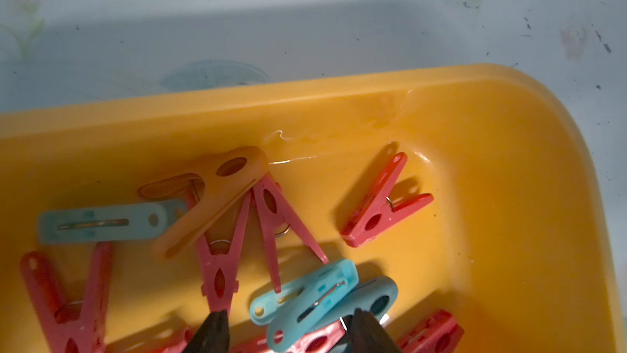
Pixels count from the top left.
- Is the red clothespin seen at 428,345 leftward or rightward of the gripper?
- That's right.
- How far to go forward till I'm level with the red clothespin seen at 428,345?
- 24 mm ahead.
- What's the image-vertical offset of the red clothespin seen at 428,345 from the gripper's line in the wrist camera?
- A correction of 59 mm down.
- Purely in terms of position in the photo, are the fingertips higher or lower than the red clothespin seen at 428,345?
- The fingertips are higher in the photo.
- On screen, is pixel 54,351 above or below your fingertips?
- In the image, pixel 54,351 is below the fingertips.
